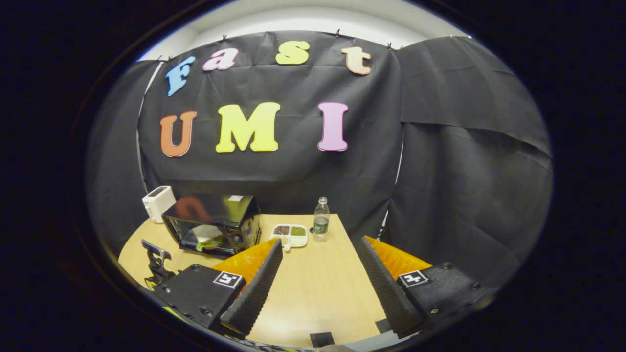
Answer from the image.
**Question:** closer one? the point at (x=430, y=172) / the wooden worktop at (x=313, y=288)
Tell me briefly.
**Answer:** The wooden worktop at (x=313, y=288) is closest.

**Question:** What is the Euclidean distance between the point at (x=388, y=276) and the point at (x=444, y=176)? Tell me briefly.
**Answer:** Roughly 26.9 inches.

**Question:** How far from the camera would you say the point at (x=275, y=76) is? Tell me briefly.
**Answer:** About 25.8 inches.

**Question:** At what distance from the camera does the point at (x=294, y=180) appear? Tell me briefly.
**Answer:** That's 32.9 inches.

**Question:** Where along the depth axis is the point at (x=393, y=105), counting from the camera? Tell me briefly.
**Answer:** Its depth is about 28.2 inches.

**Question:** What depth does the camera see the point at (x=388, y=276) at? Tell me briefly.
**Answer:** It's about 2.9 inches away.

